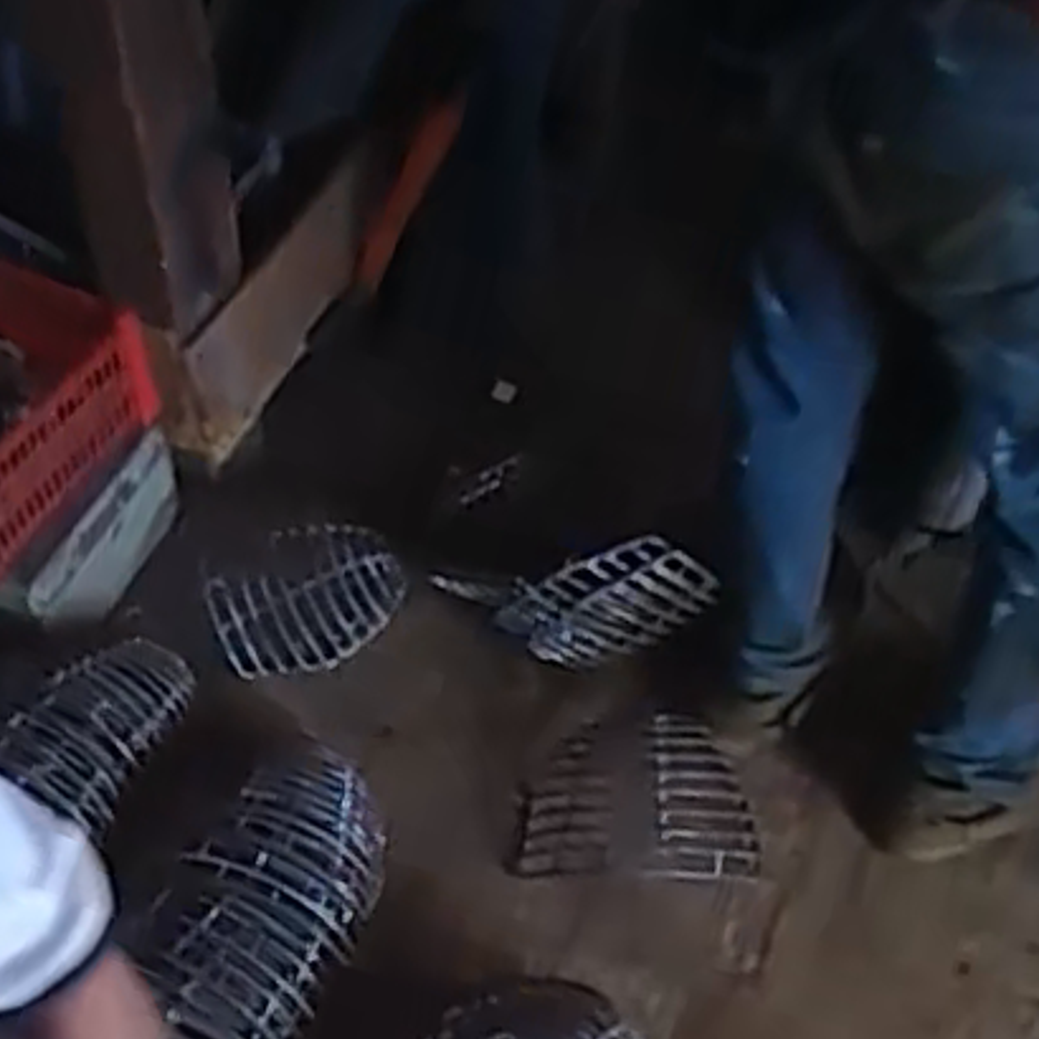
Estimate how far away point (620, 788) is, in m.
1.483
